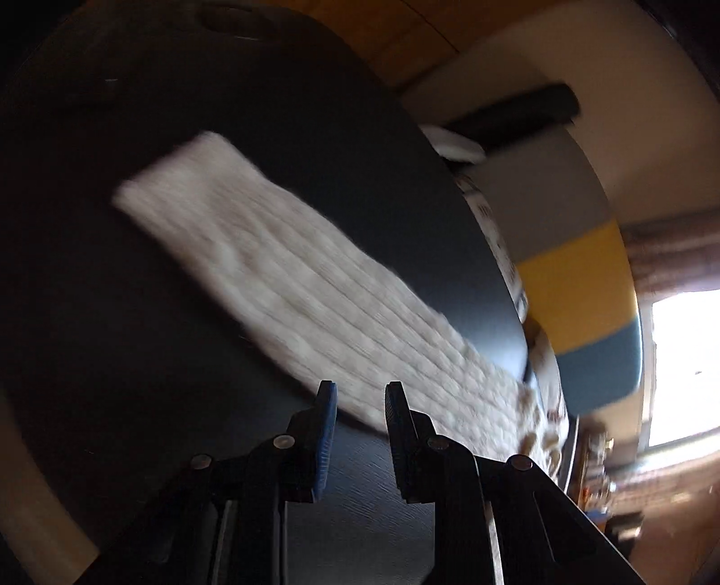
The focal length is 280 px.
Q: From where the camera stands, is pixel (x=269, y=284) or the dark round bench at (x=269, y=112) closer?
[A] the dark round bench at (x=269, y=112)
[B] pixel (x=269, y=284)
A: B
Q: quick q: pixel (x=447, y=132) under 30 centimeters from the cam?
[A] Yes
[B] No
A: B
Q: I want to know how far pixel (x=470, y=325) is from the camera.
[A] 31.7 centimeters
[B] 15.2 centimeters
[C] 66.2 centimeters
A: A
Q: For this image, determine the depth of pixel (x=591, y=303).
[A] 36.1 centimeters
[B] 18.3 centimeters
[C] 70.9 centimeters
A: C
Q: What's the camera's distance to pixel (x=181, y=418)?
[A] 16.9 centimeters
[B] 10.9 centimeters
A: B
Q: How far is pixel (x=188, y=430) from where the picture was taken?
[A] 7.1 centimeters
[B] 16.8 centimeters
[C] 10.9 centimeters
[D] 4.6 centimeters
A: C
